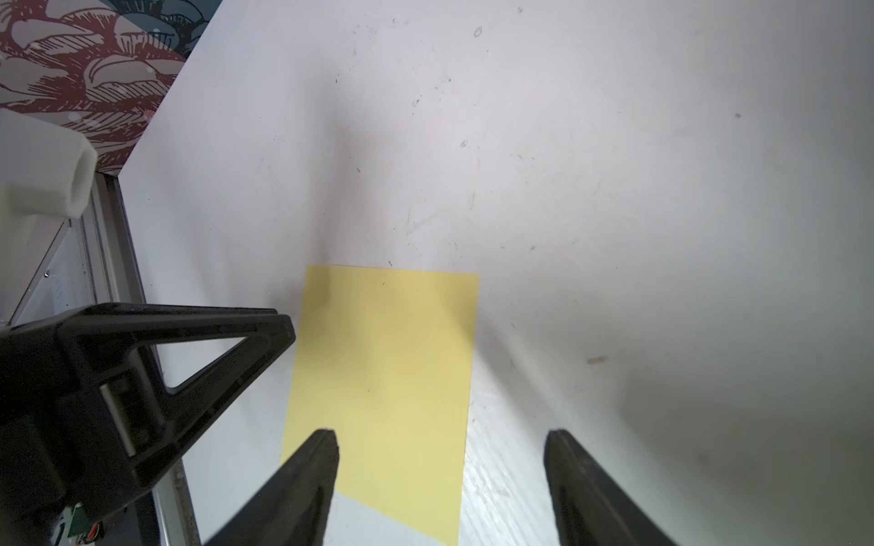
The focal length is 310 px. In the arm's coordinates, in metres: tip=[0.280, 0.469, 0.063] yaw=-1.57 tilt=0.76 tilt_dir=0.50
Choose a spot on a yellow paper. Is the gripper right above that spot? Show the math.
Yellow paper: at (383, 353)
Spot straight below the gripper: (486, 408)
Error right in the picture: about -0.057 m
Error up in the picture: about 0.021 m
Picture right, in the arm's axes = (cos(yaw), sin(yaw)) = (cos(-1.57), sin(-1.57)) = (0.001, -1.000)
Picture up, in the arm's axes = (-sin(yaw), cos(yaw)) = (1.000, 0.001)
Move = error right * picture right + error up * picture up = -0.057 * (0.001, -1.000) + 0.021 * (1.000, 0.001) = (0.021, 0.057) m
New position = tip + move = (0.280, 0.469) + (0.021, 0.057) = (0.301, 0.526) m
Distance to move = sqrt(0.021^2 + 0.057^2) = 0.061 m
Lined up (within 0.02 m)? 0.061 >= 0.02, so no
